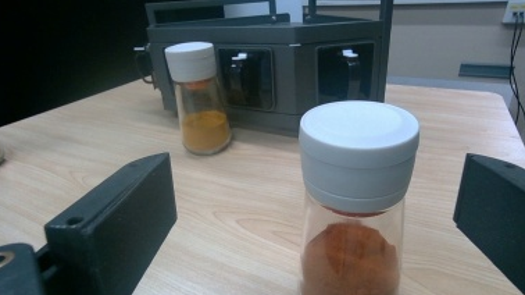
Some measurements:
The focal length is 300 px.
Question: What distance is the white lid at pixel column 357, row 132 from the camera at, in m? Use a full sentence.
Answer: The white lid at pixel column 357, row 132 sits 0.141 m from the camera.

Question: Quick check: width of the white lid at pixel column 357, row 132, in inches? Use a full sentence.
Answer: For the white lid at pixel column 357, row 132, the width is 2.1 in.

